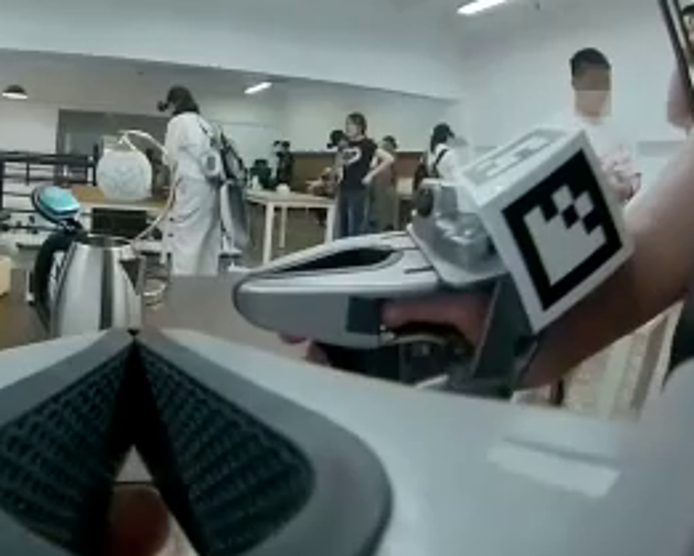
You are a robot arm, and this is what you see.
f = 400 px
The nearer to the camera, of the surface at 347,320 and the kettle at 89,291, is the surface at 347,320.
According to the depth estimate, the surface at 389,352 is 0.24 m from the camera.
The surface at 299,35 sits 4.31 m from the camera.
